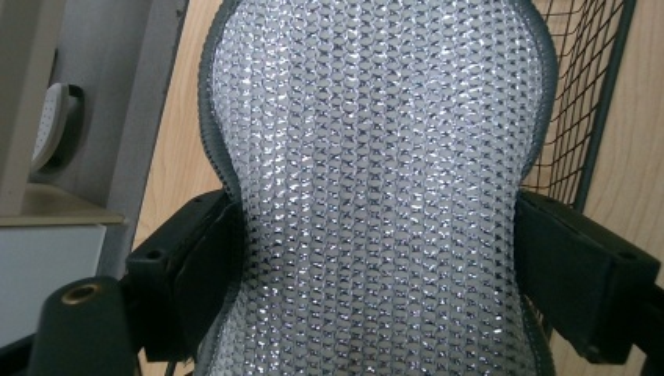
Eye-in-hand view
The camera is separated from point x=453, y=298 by 0.08 m.
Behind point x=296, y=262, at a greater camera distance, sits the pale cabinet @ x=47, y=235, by 1.00 m.
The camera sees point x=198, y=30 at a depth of 0.34 m.
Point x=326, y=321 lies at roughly 0.08 m from the camera.
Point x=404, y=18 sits 0.08 m from the camera.
